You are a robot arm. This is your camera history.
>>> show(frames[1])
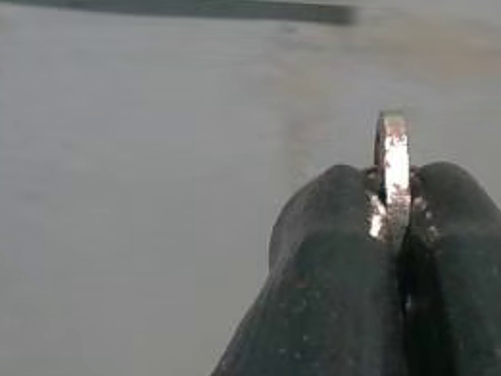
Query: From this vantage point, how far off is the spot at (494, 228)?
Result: 7.6 centimeters
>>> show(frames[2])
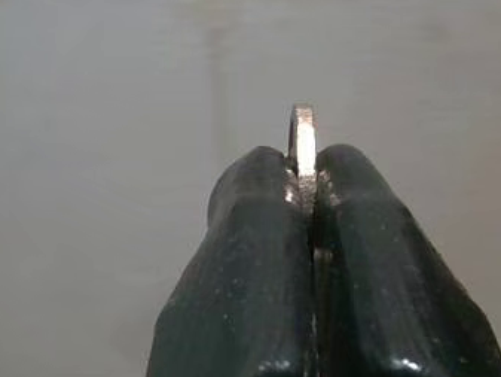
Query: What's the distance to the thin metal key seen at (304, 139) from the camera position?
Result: 9.4 centimeters
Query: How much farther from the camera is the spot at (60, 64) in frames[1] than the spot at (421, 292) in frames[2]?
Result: 35.8 centimeters
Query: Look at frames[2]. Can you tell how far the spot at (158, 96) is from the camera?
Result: 52.4 centimeters
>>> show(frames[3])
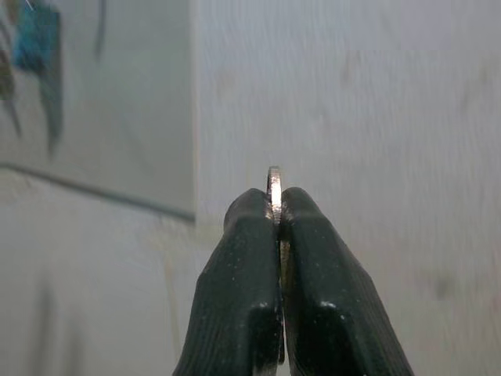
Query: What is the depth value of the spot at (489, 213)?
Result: 16.5 centimeters
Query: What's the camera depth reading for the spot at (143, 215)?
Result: 27.8 centimeters
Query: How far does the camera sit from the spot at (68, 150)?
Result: 28.3 centimeters
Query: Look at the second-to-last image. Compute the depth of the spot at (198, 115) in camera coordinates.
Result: 52.7 centimeters
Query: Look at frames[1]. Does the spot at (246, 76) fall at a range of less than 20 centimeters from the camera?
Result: no
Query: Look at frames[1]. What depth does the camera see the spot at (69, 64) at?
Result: 42.1 centimeters
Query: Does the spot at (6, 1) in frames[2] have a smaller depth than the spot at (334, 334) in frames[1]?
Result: no
